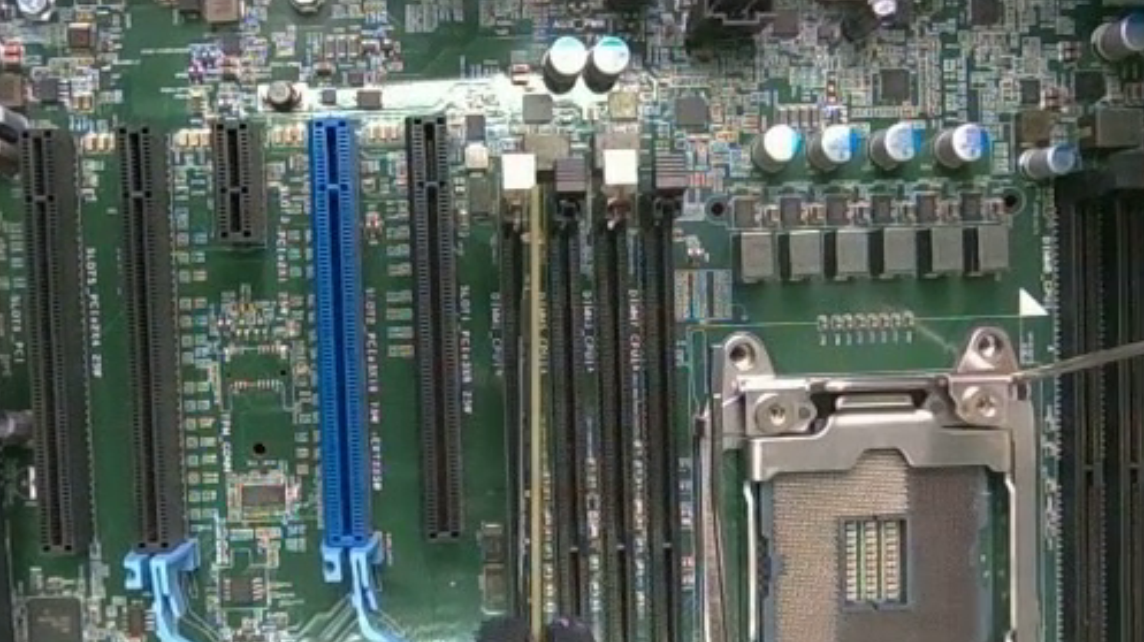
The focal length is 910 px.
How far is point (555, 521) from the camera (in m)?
0.199
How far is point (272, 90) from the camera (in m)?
0.196
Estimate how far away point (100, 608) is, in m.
0.200
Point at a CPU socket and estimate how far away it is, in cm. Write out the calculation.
Position in the image: (873, 555)
Edge pixels: (715, 559), (1037, 551)
Span in pixels = √((1037 − 715)² + (559 − 551)²) = 322 px
Actual span ≈ 7.4 cm
Depth = focal length × actual span ÷ span in pixels = 910 × 7.4 ÷ 322 = 20.9 cm
